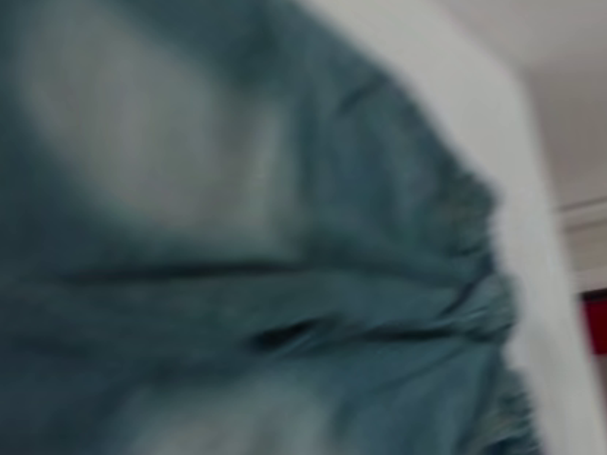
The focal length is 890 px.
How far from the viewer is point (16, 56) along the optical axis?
294 millimetres

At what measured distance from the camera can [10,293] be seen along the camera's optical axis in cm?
25.1

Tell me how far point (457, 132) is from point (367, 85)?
157mm

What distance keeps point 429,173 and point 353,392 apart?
218mm

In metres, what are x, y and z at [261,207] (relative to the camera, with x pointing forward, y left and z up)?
(0.403, 0.019, 0.009)

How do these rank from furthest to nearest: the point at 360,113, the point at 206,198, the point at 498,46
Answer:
1. the point at 498,46
2. the point at 360,113
3. the point at 206,198

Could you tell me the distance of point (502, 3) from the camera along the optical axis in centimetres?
75.2

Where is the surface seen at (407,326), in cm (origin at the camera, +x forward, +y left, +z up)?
(45.7, -5.3, -5.1)

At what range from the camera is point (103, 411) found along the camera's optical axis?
282mm

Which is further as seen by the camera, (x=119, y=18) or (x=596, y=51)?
(x=596, y=51)

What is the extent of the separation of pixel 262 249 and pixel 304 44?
0.467 feet

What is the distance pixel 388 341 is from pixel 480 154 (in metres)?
0.31

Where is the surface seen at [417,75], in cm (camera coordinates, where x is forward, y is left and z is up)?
(64.0, -8.0, 10.8)

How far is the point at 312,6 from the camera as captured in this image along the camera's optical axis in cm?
50.5

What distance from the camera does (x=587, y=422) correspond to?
0.78m

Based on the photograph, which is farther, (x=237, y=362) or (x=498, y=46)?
(x=498, y=46)

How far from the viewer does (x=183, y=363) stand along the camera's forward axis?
317mm

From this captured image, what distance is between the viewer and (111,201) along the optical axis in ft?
1.04

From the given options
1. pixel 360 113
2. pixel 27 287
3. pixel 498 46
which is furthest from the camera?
pixel 498 46

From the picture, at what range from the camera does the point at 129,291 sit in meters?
0.28

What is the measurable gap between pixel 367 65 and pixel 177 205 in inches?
9.48

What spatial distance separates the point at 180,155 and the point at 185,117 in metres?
0.02
